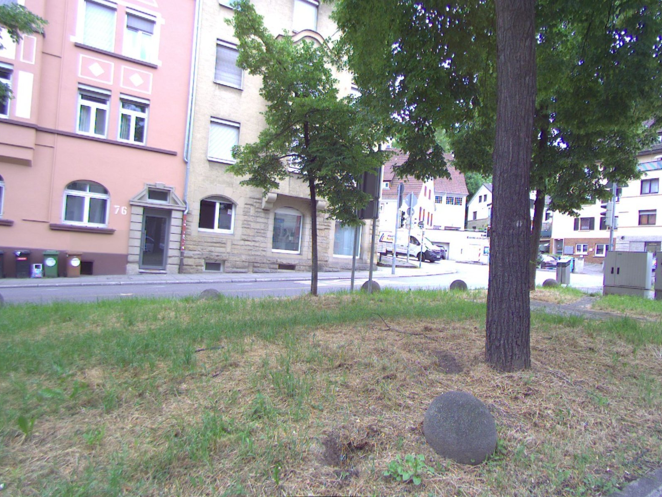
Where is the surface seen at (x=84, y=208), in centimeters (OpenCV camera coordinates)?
(-933, -145, 1535)

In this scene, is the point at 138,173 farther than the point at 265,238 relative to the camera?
No

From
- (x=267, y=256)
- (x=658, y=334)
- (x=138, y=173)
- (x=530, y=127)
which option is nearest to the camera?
(x=530, y=127)

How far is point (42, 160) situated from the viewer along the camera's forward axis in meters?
14.3

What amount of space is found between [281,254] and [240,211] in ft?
8.97

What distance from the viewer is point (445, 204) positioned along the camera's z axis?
64.7m

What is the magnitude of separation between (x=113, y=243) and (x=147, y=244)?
129 cm

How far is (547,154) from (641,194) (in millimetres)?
39951

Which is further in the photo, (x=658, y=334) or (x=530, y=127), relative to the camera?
(x=658, y=334)

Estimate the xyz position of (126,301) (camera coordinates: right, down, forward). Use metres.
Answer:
(-2.94, 0.73, 5.83)

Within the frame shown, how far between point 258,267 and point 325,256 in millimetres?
3515

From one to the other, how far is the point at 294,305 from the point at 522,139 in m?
3.67

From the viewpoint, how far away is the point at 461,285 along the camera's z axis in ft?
34.6

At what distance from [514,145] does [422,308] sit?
2773mm

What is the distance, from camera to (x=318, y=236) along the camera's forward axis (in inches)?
792

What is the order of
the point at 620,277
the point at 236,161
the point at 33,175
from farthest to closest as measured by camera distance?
the point at 33,175 > the point at 620,277 > the point at 236,161

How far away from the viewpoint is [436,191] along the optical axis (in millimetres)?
63822

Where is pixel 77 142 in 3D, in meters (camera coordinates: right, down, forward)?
(-9.27, -3.72, 14.84)

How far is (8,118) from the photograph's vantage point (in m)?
13.6

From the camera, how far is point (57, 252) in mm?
14009

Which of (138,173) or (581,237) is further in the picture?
(581,237)

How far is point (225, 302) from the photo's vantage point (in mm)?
5678

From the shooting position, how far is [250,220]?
18276mm
